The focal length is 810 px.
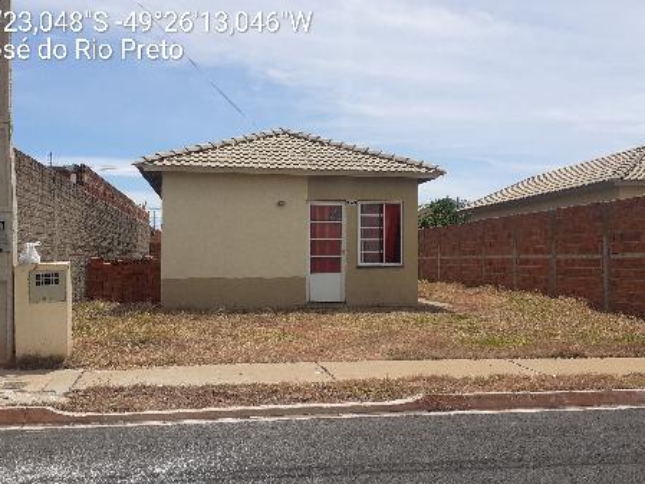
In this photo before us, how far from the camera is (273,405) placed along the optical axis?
25.3ft

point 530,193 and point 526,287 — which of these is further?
point 530,193

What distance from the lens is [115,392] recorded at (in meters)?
8.15

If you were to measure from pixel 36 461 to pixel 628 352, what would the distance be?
803 cm

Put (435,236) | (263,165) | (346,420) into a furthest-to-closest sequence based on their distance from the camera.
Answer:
(435,236) > (263,165) > (346,420)

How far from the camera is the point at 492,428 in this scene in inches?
273

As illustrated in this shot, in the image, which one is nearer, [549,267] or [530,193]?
[549,267]

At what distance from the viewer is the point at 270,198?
16.7 m

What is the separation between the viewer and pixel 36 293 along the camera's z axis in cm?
987

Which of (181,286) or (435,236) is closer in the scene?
(181,286)

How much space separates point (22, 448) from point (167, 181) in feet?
34.2

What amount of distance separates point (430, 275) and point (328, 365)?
20.3m

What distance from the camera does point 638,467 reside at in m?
5.62

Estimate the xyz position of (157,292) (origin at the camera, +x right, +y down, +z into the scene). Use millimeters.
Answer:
(-3639, 1108, 17959)

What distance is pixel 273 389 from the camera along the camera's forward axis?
831 cm

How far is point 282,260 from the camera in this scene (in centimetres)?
1665

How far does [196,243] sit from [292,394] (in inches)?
344

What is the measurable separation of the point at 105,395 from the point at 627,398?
5.24 metres

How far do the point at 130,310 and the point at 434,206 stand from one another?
2966 cm

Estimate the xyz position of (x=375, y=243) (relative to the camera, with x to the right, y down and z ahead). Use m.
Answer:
(1.12, 0.03, 17.04)

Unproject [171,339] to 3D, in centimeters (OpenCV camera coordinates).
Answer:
(-217, 141, 1175)

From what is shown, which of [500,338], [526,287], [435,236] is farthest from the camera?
[435,236]

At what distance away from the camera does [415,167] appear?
1703 centimetres
